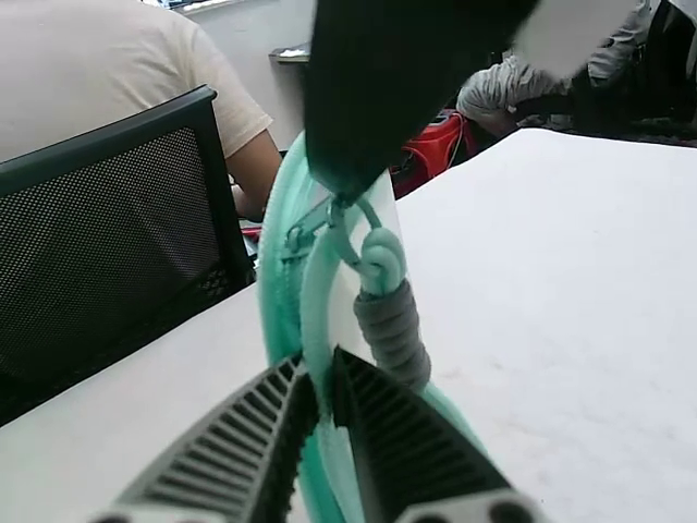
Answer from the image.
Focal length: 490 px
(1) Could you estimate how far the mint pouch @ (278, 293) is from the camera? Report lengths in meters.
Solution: Its depth is about 0.134 meters.
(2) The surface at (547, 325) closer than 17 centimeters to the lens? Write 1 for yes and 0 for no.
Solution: 0
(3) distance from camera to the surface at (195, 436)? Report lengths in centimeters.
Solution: About 9.9 centimeters.
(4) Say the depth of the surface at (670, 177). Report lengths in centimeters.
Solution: Around 49.3 centimeters.
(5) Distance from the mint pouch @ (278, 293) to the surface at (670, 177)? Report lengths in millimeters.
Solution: Best guess: 503 millimeters.
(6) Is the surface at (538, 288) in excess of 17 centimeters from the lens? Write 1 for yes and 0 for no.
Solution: 1
